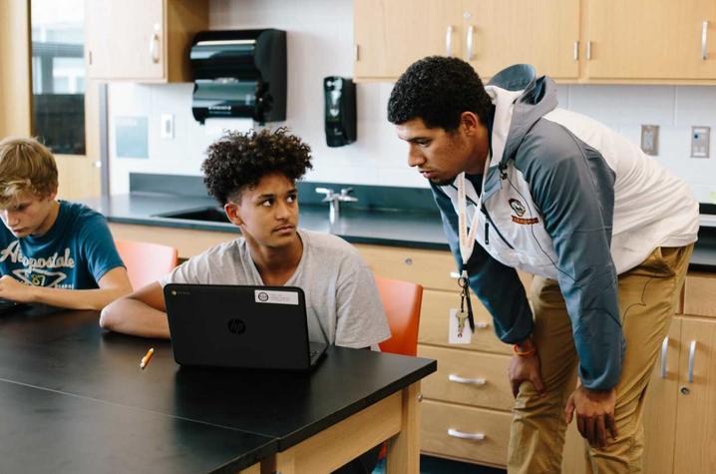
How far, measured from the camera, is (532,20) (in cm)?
332

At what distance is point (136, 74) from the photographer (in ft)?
13.7

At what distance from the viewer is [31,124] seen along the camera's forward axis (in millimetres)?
5238

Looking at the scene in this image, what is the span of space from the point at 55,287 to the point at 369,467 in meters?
1.13

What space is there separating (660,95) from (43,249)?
7.21ft

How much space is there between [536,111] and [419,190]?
5.88ft

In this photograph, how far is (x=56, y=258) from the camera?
8.89ft

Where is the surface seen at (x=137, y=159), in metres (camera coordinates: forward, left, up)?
(4.66, 1.07, 0.38)

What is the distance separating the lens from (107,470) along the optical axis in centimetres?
139

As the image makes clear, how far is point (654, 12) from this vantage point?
3.14m

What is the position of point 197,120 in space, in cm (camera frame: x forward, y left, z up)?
(421, 70, 51)

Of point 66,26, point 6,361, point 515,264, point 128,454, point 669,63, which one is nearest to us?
point 128,454

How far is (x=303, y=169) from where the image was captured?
88.7 inches

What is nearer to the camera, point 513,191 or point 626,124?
point 513,191

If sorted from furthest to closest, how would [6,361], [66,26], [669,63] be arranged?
[66,26], [669,63], [6,361]

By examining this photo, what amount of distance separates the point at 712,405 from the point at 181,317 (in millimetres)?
1843

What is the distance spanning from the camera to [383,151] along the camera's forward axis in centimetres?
400

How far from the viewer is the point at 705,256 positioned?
302 cm

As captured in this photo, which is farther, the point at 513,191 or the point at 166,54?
the point at 166,54

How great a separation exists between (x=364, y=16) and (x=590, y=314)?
1.90 metres

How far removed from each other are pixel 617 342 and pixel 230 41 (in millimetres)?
2491

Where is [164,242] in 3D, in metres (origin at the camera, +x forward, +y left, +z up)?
(3.88, 0.78, -0.02)

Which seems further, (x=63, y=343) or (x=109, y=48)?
(x=109, y=48)
